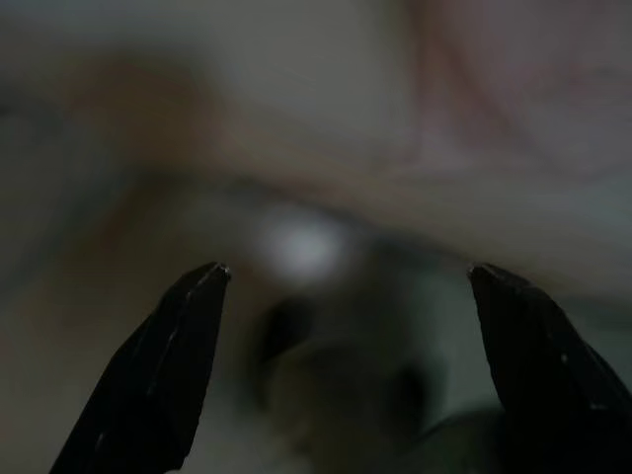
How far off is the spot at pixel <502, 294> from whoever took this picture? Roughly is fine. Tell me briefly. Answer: 4 inches or so.
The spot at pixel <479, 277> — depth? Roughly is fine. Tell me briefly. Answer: 4 inches from the camera.
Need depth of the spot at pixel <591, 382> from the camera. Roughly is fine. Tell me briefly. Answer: Somewhere near 3 inches.
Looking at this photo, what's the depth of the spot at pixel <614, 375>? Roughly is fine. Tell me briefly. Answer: Maybe 3 inches.
